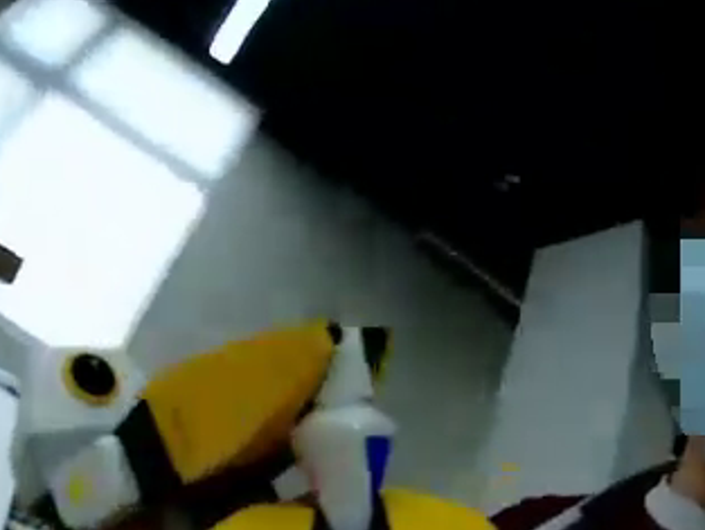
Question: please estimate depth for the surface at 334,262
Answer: ~2.78 m

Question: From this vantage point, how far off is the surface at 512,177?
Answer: ~2.70 m

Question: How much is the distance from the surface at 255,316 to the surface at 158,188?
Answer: ~0.86 m

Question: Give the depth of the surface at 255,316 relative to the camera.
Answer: ~2.45 m

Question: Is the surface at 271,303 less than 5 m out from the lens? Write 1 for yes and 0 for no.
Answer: 1

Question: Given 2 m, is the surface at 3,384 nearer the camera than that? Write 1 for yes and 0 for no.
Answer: 1

